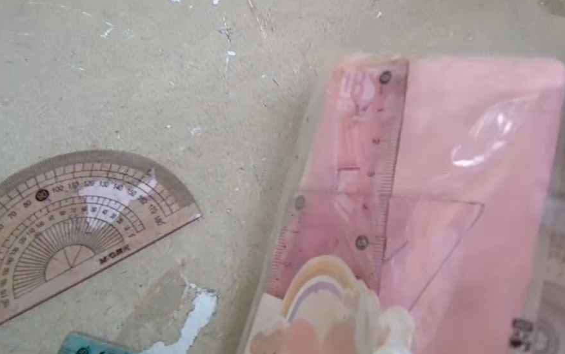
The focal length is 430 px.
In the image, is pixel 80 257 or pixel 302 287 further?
pixel 80 257

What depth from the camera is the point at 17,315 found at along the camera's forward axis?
0.178m

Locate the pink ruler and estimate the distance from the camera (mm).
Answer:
(374,157), 136 mm

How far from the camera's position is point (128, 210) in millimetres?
193

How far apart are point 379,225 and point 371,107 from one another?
39mm

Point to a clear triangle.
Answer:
(439, 245)

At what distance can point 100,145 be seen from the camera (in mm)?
211

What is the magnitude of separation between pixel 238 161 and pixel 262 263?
0.046 meters

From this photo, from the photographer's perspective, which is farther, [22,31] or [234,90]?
[22,31]

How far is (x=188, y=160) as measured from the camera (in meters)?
0.202

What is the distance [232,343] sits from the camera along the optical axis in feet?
0.528

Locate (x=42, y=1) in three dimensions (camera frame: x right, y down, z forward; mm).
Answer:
(-115, -80, 259)

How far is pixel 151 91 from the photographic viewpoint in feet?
0.730

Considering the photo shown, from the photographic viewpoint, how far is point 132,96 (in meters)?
0.223

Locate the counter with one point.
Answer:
(98, 11)

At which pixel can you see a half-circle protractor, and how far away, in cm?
(62, 232), 19.2 cm

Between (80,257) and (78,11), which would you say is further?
(78,11)

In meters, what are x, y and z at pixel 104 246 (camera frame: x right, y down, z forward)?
(-0.067, 0.027, 0.187)

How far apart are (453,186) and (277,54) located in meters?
0.131

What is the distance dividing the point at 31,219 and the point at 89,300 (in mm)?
43

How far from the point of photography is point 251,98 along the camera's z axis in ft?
0.702
